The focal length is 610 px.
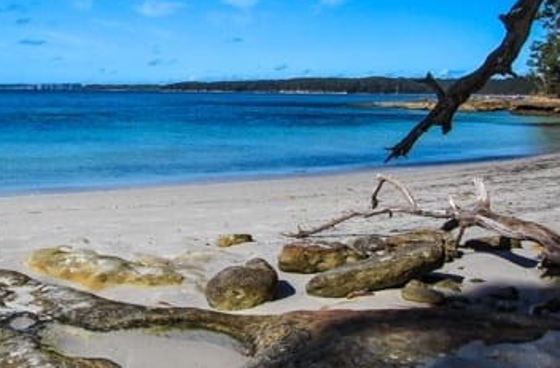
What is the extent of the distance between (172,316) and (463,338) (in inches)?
66.9

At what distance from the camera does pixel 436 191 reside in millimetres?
11750

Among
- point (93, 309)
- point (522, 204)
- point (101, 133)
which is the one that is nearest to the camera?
point (93, 309)

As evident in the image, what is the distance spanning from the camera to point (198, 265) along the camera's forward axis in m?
5.64

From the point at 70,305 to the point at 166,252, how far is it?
2.50 meters

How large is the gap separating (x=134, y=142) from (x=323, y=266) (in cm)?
2175

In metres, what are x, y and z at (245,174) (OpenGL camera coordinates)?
(-0.95, 0.28, -16.09)

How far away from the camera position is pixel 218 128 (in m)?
37.4

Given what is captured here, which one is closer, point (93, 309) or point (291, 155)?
point (93, 309)

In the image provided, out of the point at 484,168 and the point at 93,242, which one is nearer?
the point at 93,242

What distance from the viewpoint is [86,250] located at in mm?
5665

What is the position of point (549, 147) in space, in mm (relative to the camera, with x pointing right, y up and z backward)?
(9389, 1372, -22451)

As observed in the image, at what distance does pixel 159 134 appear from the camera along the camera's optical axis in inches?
1227

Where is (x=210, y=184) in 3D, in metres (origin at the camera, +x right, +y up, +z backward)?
(-1.62, 0.02, -13.81)

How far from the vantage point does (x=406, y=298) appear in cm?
472

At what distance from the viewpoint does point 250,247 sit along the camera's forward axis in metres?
6.74

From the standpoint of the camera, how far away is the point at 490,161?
18.1 meters

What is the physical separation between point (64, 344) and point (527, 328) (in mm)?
2484

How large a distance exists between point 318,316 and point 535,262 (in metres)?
2.91

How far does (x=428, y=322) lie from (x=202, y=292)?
2.09 metres

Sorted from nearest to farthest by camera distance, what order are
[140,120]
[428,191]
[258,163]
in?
[428,191]
[258,163]
[140,120]

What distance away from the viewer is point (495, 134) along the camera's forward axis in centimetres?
3149

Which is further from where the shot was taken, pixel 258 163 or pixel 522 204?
pixel 258 163
